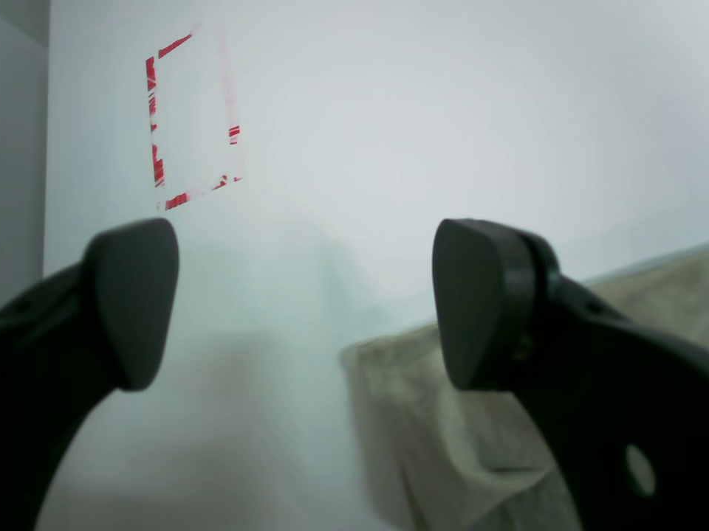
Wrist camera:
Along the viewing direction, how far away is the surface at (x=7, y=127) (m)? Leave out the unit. 0.538
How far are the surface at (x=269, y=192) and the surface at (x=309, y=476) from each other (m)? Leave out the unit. 0.173
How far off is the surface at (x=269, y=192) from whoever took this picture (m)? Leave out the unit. 0.263
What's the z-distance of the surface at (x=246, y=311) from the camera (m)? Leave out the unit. 0.249
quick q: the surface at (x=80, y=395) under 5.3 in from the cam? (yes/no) yes
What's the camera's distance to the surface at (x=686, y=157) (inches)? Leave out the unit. 7.1
